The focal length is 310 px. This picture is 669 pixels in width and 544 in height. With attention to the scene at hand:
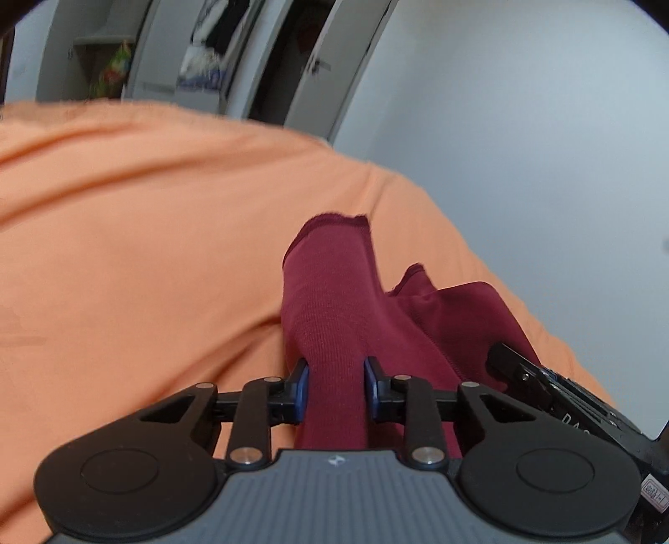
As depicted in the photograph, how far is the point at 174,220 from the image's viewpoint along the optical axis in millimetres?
323

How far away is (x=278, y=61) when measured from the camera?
3.232 metres

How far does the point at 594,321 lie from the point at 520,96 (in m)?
1.294

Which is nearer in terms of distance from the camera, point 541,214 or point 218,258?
point 218,258

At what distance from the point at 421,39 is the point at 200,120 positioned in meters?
2.269

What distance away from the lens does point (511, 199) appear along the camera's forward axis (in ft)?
4.754

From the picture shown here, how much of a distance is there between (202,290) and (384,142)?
2733mm

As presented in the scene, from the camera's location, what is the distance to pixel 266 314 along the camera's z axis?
271mm

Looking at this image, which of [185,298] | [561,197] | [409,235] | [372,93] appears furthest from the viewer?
[372,93]

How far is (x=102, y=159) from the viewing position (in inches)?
13.69

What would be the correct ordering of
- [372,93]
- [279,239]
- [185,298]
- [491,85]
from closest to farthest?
[185,298]
[279,239]
[491,85]
[372,93]

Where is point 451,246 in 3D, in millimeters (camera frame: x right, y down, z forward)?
(222, -80, 551)

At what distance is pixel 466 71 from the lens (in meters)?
1.650

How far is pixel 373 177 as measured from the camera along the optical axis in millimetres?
710

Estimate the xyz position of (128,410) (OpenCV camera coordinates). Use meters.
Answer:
(-0.130, 0.077, 0.155)

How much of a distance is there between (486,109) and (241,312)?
2.016 meters

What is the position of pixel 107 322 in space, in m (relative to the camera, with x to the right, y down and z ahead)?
(-0.175, 0.025, 0.193)

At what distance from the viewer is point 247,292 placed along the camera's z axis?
0.283 m

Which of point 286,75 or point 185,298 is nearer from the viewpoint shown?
point 185,298

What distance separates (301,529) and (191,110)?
9.470 ft

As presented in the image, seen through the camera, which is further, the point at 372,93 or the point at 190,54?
the point at 372,93

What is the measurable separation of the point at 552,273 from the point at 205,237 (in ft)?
4.906

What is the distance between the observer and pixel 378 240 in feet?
1.608
